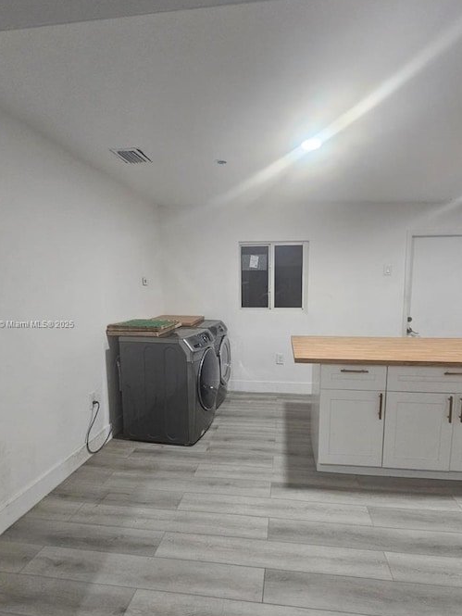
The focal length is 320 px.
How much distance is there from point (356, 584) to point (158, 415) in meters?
1.86

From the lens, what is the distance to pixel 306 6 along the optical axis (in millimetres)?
1147

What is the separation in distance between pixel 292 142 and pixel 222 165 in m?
0.66

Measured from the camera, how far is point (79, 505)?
202 centimetres

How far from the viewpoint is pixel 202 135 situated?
2147 millimetres

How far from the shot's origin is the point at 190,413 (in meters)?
2.68

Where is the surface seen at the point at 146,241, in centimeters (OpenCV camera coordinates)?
(-92, -72, 370)

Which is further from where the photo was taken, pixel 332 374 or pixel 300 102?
pixel 332 374

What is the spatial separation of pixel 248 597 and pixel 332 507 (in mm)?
792

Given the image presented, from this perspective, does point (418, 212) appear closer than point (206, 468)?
No

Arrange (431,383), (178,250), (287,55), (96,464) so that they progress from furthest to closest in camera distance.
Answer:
(178,250) → (96,464) → (431,383) → (287,55)

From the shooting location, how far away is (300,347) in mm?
2381

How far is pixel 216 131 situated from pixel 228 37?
0.77 meters

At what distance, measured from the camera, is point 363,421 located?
2.15m

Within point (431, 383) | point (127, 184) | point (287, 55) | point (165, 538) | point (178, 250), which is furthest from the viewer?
point (178, 250)

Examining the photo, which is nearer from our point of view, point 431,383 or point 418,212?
point 431,383

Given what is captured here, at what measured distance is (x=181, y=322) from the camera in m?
3.43

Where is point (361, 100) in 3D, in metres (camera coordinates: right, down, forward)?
(0.68, -1.06, 1.69)

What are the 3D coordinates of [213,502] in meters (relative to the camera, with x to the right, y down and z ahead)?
(-0.10, 1.23, 1.99)

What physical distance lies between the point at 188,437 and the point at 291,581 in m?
1.43

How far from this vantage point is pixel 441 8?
113 centimetres

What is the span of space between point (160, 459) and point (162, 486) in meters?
0.37

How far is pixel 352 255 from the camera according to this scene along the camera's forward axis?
12.4 ft
